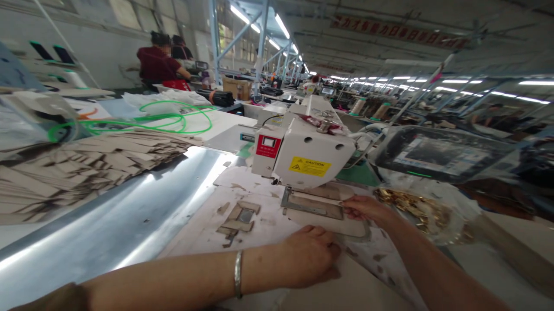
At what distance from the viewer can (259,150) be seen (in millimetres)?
236

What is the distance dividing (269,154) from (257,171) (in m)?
0.066

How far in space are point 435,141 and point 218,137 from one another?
0.708 m

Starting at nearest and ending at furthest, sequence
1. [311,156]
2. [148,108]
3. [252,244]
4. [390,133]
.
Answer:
[311,156] < [252,244] < [390,133] < [148,108]

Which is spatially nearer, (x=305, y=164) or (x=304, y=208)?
(x=305, y=164)

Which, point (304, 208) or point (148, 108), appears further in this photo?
point (148, 108)

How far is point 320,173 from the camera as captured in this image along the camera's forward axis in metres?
0.239

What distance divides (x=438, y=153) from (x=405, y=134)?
0.106m

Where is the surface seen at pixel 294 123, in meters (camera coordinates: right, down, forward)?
(0.027, -0.083, 0.254)

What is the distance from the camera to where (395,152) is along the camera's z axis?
31.7 centimetres

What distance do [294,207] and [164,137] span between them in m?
0.542

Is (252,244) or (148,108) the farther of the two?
(148,108)

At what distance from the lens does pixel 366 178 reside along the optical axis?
20.92 inches

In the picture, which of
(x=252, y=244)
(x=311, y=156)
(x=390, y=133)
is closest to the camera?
(x=311, y=156)

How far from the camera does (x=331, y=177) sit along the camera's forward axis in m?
0.241

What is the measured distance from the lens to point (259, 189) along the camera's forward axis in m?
0.384

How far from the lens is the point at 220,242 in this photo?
257 millimetres

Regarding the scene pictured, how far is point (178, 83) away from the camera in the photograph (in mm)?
1885

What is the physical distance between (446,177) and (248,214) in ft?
1.605

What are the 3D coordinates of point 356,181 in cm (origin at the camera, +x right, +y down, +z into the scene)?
(27.7, 12.0, 49.8)

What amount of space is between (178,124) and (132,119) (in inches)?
6.70

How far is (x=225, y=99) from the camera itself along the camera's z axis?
1287 mm

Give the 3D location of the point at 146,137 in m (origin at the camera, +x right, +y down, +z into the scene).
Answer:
(-0.451, -0.088, 0.468)
